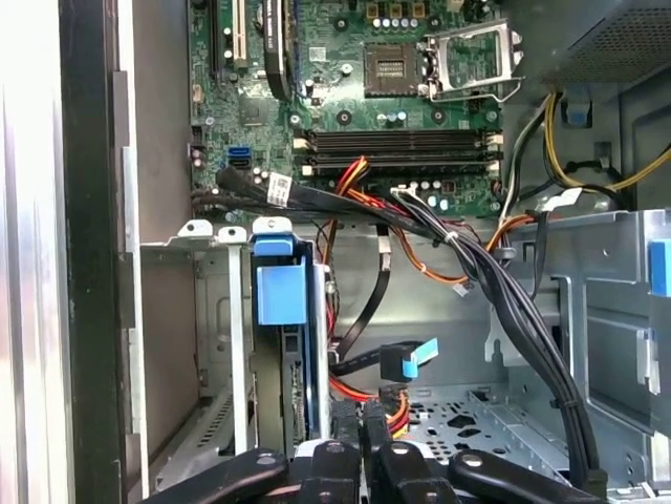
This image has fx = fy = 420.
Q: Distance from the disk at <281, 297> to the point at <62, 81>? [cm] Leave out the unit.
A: 12.6
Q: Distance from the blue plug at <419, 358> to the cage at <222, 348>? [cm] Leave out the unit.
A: 20.9
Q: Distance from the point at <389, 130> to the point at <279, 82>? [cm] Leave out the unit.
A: 9.9
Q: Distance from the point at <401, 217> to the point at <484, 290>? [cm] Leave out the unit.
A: 6.9
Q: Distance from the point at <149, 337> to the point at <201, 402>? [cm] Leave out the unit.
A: 11.2
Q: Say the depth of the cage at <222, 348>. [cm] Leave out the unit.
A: 33.7
